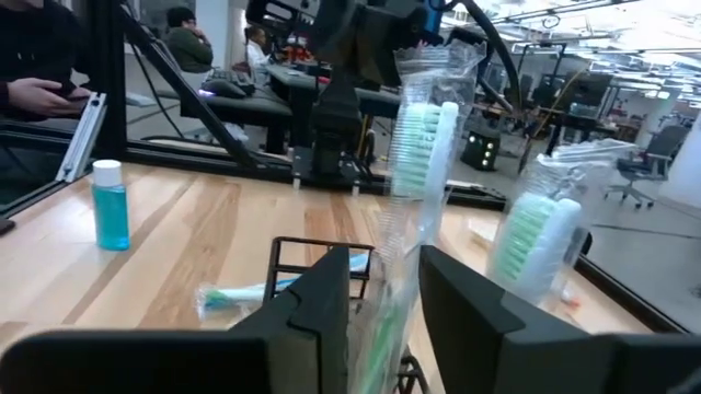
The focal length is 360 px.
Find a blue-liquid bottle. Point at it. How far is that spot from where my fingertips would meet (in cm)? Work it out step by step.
Where the fingertips would meet: at (385, 259), depth ≈ 10.9 cm
Blue-liquid bottle: at (107, 186), depth ≈ 33.7 cm
Ahead = object depth - fingertip depth = 33.7 - 10.9 = 22.8 cm
Right of the fingertips ≈ -24.3 cm
Down from the fingertips ≈ -3.0 cm
Total distance = √(ahead² + right² + down²) = √(22.8² + (-24.3)² + (-3.0)²) = 33.5 cm
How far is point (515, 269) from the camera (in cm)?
10.2
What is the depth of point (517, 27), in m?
4.967
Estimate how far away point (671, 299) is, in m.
2.508
